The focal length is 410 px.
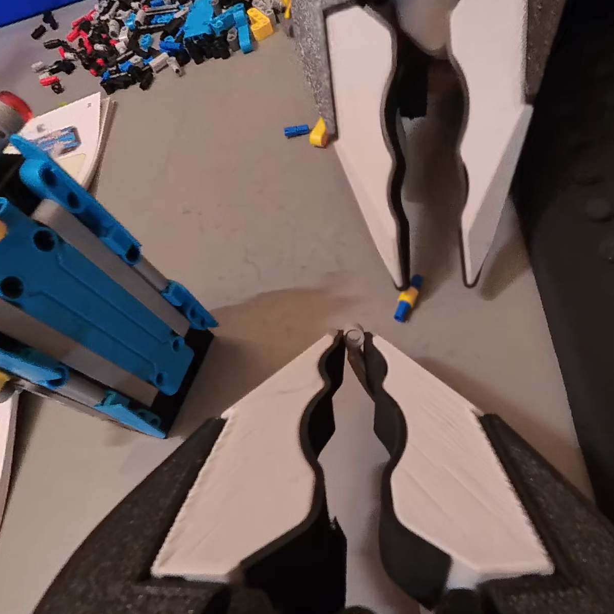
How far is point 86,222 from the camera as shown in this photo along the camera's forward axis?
0.493 ft

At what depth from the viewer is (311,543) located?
65 millimetres

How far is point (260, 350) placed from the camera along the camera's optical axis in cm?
20.4

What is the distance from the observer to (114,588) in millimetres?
59

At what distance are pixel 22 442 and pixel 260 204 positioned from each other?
0.177m

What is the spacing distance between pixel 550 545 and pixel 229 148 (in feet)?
0.959

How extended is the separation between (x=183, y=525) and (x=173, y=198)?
25.0 centimetres

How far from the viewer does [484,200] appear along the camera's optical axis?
0.155 metres

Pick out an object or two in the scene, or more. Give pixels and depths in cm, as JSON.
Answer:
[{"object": "blue brick model", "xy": [57, 288], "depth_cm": 13.7}, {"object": "blue-and-yellow pin", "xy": [407, 304], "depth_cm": 18.6}, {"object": "tabletop", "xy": [242, 203], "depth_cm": 26.7}, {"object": "small grey peg", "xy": [354, 336], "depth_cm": 14.2}]

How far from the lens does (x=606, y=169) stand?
0.568ft

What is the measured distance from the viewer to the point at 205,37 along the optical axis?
0.374m

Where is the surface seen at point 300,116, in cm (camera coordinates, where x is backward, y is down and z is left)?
(-29.6, -12.0, 0.1)

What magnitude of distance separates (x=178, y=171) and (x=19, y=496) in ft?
0.689

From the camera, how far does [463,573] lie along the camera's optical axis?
55mm

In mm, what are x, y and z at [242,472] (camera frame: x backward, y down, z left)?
(-78, 33, 12)
